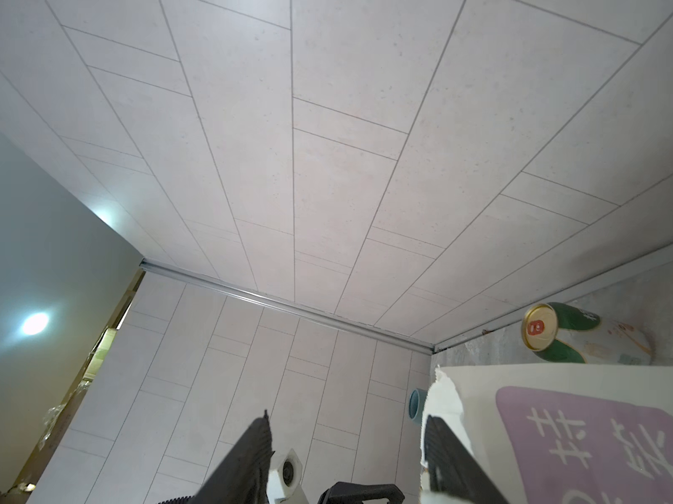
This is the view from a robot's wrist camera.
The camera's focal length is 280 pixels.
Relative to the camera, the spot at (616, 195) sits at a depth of 30 cm.
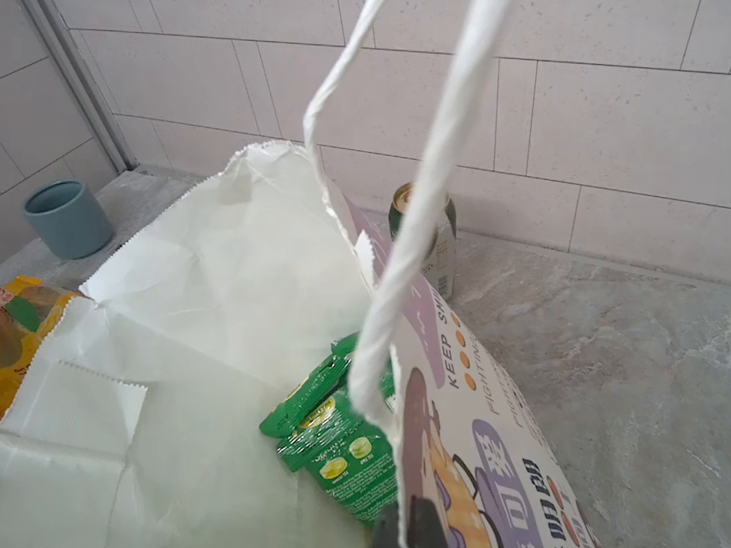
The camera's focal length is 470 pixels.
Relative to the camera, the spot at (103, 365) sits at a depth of 26 cm.
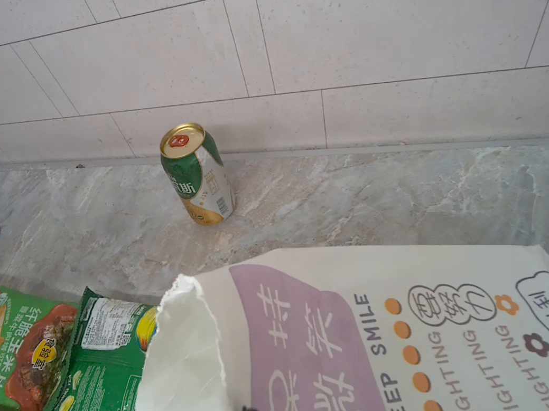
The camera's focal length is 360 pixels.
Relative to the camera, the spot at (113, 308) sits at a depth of 38 cm.
